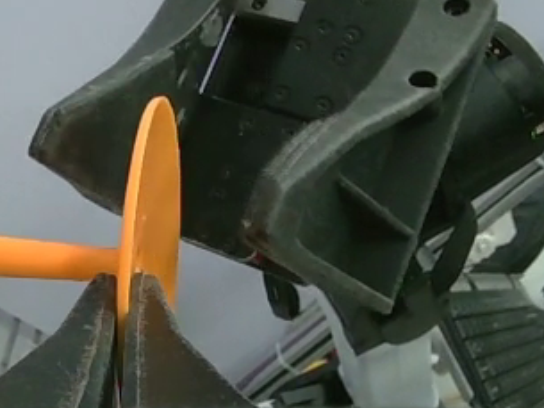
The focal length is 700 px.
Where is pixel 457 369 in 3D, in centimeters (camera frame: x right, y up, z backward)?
(16.3, -14.8, -65.7)

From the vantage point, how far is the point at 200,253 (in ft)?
2.46

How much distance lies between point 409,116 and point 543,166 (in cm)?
50.7

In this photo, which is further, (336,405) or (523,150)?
(336,405)

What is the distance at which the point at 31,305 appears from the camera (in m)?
0.76

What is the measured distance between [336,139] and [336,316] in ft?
0.79

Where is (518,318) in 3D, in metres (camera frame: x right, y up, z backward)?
(0.274, -0.129, -0.840)

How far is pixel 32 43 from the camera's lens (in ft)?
1.95

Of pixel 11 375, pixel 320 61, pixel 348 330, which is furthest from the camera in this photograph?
pixel 348 330

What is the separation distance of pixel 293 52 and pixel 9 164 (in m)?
0.49

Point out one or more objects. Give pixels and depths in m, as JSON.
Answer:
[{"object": "stem", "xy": [18, 250], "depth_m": 0.148}]

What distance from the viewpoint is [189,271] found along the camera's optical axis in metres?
0.76

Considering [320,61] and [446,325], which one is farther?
[446,325]

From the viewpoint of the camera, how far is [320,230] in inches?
7.19

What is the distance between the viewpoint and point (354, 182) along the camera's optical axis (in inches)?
7.67

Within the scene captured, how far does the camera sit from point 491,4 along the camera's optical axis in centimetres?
21.7

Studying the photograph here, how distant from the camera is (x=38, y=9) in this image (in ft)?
1.90

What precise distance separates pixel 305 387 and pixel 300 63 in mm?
404
